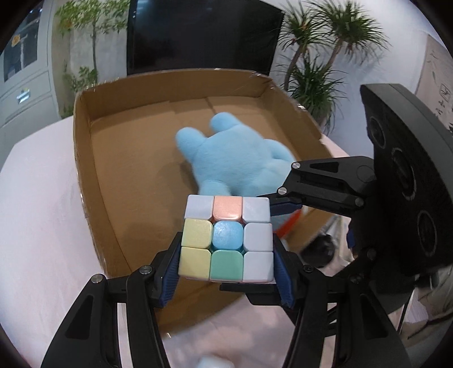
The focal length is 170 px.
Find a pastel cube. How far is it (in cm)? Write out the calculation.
Pixel: (228, 238)
Opposite edges: (212, 234), (243, 236)
Apparent size = sqrt((243 - 212)**2 + (236 - 234)**2) = 31 px
Real size ~ 1.9 cm
Depth = focal length * real size / apparent size = 170 * 1.9 / 31 = 10.4 cm
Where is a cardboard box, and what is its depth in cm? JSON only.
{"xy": [85, 159], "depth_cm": 17.1}
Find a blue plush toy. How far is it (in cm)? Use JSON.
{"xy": [235, 159], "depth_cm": 21.0}
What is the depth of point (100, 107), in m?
0.224
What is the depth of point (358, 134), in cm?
135.2
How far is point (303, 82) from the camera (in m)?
1.132
